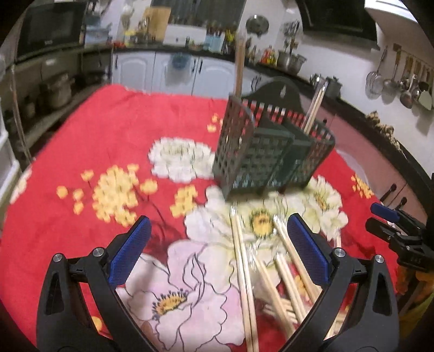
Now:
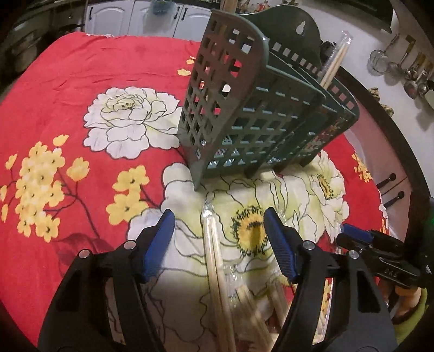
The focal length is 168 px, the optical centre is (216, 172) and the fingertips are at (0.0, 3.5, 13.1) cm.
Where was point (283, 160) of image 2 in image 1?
[283, 184]
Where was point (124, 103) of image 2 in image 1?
[176, 150]
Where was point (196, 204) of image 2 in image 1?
[226, 208]
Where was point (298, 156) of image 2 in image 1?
[295, 180]
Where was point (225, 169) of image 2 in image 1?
[243, 189]
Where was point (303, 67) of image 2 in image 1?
[291, 117]
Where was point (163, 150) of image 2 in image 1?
[205, 178]
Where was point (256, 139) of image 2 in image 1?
[259, 167]
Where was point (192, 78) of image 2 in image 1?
[221, 135]
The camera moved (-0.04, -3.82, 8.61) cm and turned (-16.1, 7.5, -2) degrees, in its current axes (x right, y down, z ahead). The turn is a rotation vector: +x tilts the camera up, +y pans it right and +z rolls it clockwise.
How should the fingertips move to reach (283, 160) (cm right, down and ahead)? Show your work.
Match in image 1: (283, 184)
Lens distortion: too large to triangulate
Depth by eye ≈ 17.1 cm
Right of the camera ≈ 7.2 cm
Down from the camera ≈ -1.3 cm
Offset = (right, down, depth) - fingertips = (7.2, -1.3, 17.1) - (0.0, 3.5, 13.1) = (7.2, -4.8, 4.0) cm
Between the fingers? no
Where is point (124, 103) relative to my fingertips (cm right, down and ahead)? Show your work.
Match in image 1: (176, 150)
Lens distortion: too large to triangulate
Depth by eye ≈ 15.1 cm
Right of the camera ≈ -10.0 cm
Down from the camera ≈ -7.5 cm
Offset = (right, down, depth) - fingertips = (-10.0, -7.5, 15.1) - (0.0, 3.5, 13.1) = (-10.0, -11.0, 2.0) cm
Between the fingers? no
